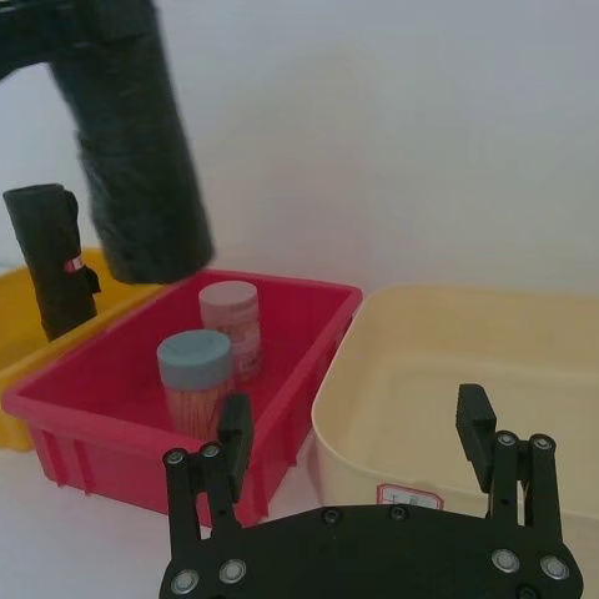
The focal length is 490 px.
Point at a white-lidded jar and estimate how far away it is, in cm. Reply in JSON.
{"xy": [228, 302], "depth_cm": 40.4}
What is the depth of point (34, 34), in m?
0.180
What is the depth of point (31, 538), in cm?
30.0
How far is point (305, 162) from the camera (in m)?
0.495
